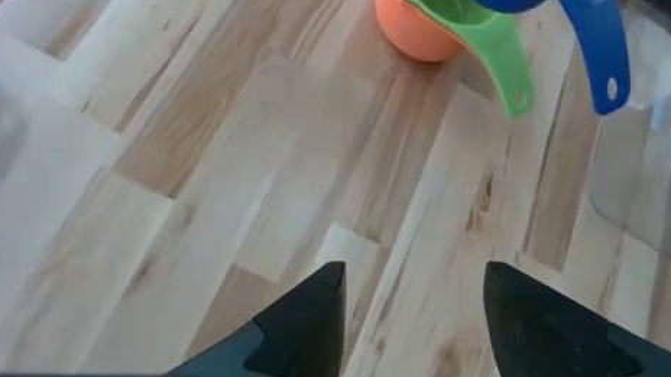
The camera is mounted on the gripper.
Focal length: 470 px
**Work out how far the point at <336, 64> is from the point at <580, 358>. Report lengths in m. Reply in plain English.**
It comes to 0.294 meters.

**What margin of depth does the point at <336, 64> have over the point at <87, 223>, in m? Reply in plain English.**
Roughly 0.067 meters farther from the camera.

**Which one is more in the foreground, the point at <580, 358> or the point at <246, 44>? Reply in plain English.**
It's the point at <580, 358>.

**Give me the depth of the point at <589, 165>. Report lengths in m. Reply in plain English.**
Close to 0.373 meters.

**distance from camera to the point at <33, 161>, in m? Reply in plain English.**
The point at <33, 161> sits about 0.267 meters away.

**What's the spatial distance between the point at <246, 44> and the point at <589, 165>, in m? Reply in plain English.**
It's about 0.286 meters.

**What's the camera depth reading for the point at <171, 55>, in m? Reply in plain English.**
About 0.302 meters from the camera.

